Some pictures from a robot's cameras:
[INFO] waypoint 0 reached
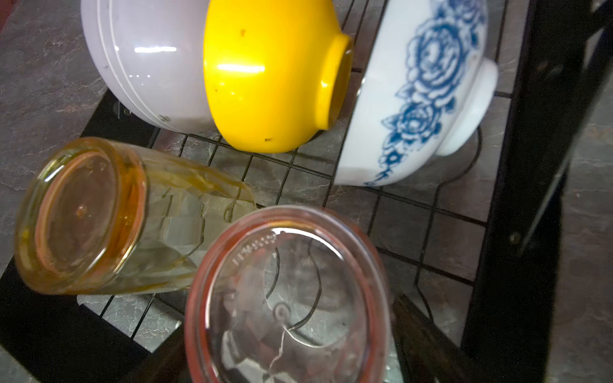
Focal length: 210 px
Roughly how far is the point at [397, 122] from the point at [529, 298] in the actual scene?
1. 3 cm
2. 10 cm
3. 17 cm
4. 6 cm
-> 2.
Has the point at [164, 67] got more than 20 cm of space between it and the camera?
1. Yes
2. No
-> 2.
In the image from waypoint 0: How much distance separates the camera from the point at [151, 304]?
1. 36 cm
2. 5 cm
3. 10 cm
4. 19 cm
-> 4.
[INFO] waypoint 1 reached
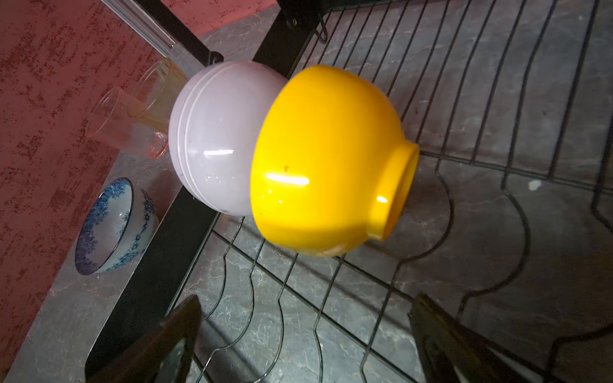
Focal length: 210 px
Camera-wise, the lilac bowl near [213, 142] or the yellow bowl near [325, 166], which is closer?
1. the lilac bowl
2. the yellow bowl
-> 2.
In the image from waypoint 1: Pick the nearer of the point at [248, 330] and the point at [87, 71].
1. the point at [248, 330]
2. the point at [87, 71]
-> 1.
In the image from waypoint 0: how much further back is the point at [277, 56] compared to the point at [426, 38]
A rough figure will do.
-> 3 cm
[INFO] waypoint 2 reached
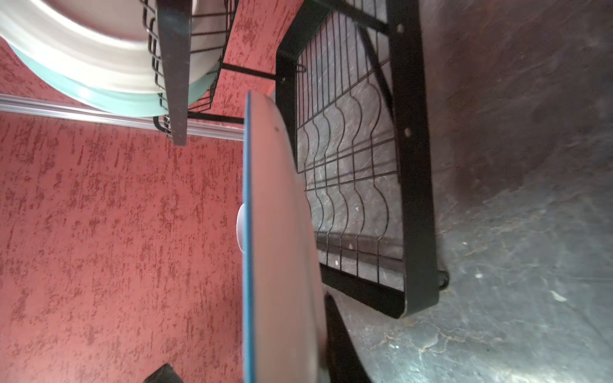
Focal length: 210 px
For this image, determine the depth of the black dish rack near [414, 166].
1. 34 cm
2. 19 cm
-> 2.
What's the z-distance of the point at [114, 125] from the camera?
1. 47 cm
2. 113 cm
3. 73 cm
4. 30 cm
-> 3.
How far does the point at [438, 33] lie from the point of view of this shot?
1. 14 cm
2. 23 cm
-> 2.
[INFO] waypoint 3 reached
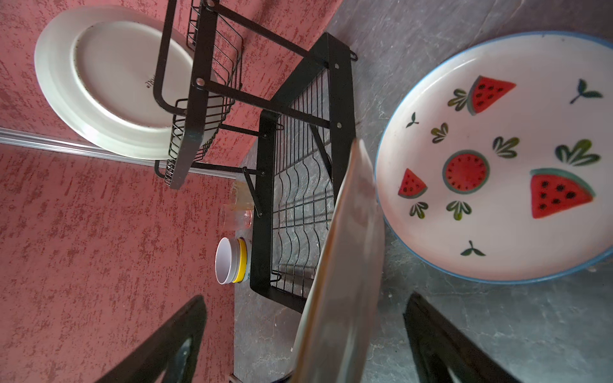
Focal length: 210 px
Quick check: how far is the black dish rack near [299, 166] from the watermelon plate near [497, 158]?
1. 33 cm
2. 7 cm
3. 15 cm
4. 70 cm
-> 1.
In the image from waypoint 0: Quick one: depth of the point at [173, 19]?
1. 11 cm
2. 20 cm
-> 1.
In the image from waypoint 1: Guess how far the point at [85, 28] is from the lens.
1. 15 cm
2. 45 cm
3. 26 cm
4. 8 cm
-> 2.
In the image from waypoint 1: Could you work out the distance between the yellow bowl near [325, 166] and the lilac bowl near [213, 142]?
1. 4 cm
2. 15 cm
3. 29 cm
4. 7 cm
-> 4.
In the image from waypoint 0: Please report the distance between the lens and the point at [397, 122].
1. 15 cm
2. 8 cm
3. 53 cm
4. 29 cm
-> 2.
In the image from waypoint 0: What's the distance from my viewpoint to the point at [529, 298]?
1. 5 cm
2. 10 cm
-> 2.
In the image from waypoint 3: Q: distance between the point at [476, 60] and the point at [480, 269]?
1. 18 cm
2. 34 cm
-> 1.
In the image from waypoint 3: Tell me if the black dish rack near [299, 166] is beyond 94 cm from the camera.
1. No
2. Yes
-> 1.
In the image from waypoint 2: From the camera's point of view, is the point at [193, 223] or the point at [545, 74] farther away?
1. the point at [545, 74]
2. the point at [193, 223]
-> 2.
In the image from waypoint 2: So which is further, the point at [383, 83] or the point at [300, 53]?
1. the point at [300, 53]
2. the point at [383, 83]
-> 1.
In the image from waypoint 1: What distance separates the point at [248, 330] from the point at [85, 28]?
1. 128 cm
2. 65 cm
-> 2.
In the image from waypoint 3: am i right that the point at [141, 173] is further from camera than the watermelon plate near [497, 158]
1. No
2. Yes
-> 2.
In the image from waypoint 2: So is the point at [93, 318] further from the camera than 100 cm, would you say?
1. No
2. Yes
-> 1.
